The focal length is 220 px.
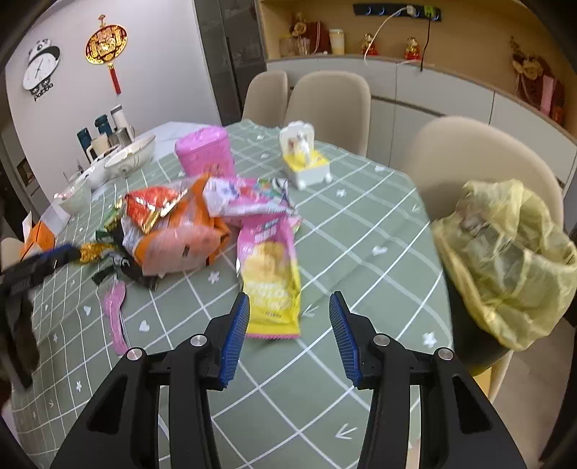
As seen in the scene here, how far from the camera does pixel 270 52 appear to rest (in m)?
1.01

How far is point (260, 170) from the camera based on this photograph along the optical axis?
36.7 cm

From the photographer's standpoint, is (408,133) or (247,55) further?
(247,55)

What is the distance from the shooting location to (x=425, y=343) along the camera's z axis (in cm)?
14.6

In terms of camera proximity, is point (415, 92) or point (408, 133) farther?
point (408, 133)

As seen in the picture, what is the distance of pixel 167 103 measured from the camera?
1.44 metres

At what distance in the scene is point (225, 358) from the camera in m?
0.07

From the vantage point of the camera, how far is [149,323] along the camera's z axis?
7.56 inches

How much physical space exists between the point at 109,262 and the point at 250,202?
0.24 metres

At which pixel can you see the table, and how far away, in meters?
[360,231], 0.245 meters

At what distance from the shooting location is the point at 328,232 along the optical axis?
25.1 centimetres

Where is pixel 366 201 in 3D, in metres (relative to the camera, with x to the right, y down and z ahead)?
(0.103, -0.054, 0.280)

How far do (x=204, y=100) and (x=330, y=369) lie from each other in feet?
7.29

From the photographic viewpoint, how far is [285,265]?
0.21m

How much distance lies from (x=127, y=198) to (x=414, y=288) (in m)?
0.33

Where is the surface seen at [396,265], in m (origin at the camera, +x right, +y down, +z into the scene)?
(0.108, 0.023, 0.205)

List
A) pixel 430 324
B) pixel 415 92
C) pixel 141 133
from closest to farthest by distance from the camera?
pixel 430 324
pixel 415 92
pixel 141 133

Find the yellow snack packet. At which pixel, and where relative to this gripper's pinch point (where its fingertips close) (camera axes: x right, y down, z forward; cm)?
(272, 284), offset (-1.6, 0.1, 6.8)

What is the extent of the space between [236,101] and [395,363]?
1.93m
